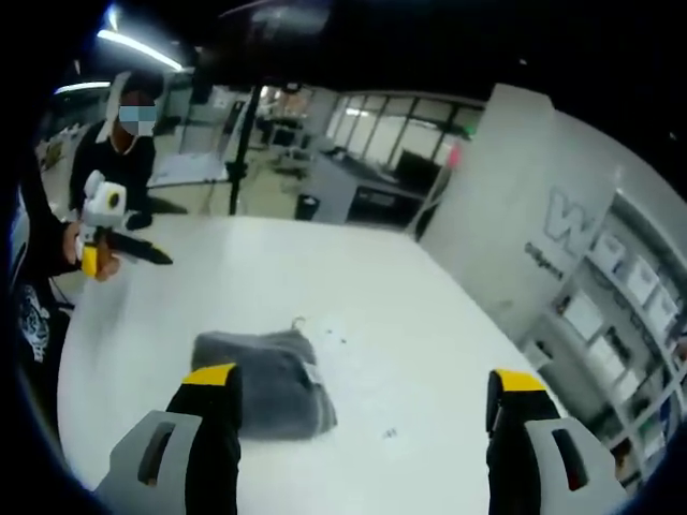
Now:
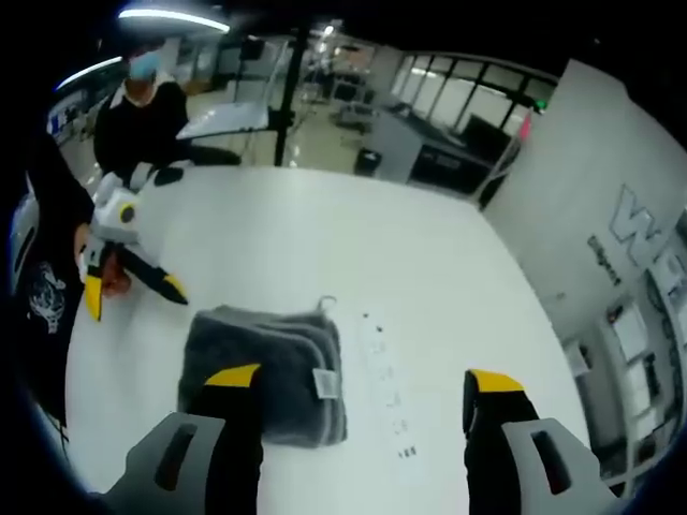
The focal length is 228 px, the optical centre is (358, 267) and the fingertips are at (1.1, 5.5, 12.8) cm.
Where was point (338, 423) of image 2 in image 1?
[328, 408]
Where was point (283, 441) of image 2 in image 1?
[281, 432]
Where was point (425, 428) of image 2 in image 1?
[402, 414]
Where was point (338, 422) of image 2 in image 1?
[328, 408]
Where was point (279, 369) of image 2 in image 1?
[271, 370]
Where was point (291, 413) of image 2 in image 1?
[285, 407]
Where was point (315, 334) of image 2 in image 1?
[296, 344]
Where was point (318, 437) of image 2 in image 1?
[313, 425]
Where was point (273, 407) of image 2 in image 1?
[268, 403]
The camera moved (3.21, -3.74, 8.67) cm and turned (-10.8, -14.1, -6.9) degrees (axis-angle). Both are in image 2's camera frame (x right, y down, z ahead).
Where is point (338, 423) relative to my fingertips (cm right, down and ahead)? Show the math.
Match in image 1: (328, 408)
Lens distortion: too large to triangulate
Estimated depth ≈ 20.6 cm
Right of the camera ≈ -2.2 cm
Down from the camera ≈ 17.0 cm
Offset = (right, down, depth) - fingertips = (-2.2, 17.0, 20.6) - (1.1, 5.5, 12.8) = (-3.3, 11.5, 7.8) cm
Between the fingers? no
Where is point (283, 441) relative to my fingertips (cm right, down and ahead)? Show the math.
Match in image 1: (281, 432)
Lens distortion: too large to triangulate
Estimated depth ≈ 18.7 cm
Right of the camera ≈ -8.3 cm
Down from the camera ≈ 19.2 cm
Offset = (right, down, depth) - fingertips = (-8.3, 19.2, 18.7) - (1.1, 5.5, 12.8) = (-9.4, 13.7, 5.9) cm
Between the fingers? no
